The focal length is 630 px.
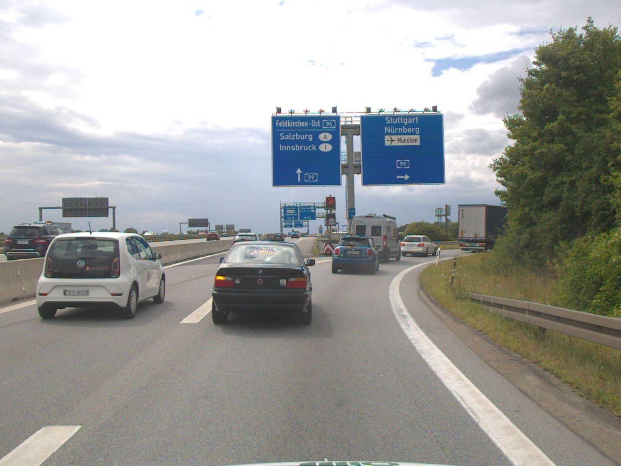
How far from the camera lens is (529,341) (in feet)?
27.6

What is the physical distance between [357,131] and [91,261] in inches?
1734

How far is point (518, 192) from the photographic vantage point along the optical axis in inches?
960

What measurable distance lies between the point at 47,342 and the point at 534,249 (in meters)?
19.2

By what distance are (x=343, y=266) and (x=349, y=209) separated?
28.6m

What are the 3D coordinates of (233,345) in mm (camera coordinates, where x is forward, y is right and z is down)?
(8543, -1045, 1460)

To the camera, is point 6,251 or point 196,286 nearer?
point 196,286

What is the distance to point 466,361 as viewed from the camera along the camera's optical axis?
762cm

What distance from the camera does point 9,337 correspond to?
906 cm

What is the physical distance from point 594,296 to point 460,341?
6.23m

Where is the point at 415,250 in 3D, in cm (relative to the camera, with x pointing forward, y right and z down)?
(4451, 747, 116)

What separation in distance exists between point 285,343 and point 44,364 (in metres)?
3.15

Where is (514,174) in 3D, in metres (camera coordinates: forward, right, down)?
(23.15, 7.57, -2.08)

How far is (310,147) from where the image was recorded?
51934 millimetres

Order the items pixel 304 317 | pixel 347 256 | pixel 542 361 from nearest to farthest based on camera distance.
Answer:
pixel 542 361
pixel 304 317
pixel 347 256

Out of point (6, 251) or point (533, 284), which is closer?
point (533, 284)

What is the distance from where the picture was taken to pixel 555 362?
285 inches

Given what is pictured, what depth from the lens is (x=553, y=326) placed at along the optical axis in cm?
830

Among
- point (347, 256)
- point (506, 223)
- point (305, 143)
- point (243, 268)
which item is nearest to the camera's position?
point (243, 268)

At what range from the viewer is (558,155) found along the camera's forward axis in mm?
22174

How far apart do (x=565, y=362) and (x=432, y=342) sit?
82.9 inches

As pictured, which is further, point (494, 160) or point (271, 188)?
point (271, 188)

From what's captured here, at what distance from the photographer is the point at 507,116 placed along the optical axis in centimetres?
2477
